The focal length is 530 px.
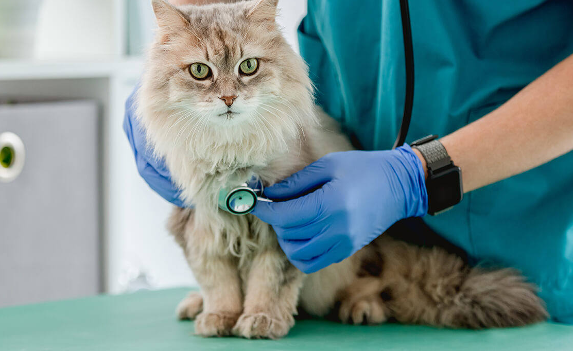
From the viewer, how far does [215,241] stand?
1.08m

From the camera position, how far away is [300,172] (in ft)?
3.46

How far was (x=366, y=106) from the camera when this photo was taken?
1.33 metres

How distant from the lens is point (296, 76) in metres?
1.05

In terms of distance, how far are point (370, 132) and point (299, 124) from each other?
342 mm

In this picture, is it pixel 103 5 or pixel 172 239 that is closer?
pixel 172 239

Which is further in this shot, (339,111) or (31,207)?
(31,207)

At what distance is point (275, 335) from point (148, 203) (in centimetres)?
159

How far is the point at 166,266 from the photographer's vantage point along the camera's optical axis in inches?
99.2

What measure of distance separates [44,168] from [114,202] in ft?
0.99

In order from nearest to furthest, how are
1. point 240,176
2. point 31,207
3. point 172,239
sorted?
point 240,176, point 172,239, point 31,207

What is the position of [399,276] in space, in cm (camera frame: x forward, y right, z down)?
(123, 26, 23)

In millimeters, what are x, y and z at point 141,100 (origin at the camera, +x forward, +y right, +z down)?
(1060, -288, -149)

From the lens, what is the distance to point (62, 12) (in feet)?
7.73

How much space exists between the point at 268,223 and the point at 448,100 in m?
0.48

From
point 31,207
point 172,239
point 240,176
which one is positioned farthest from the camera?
point 31,207

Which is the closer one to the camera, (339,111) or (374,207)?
(374,207)

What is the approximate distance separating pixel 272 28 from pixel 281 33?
0.04m

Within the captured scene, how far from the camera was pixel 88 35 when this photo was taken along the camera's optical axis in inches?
93.9

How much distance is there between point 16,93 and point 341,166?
1.84 m

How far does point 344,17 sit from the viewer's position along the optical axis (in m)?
1.25

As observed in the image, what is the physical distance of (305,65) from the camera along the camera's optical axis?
111cm

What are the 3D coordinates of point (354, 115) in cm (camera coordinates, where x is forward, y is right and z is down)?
(133, 17, -15)
